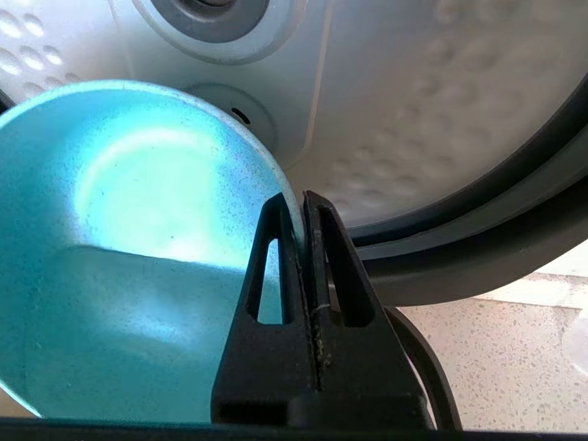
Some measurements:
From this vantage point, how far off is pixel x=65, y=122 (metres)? 0.138
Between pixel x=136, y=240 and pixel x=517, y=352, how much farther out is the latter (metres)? 0.253
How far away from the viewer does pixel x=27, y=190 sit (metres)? 0.149
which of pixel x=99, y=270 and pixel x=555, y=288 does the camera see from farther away pixel x=555, y=288
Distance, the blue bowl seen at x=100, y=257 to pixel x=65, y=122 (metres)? 0.064
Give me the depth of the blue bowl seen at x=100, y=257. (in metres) 0.174
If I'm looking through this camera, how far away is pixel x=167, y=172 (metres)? 0.164
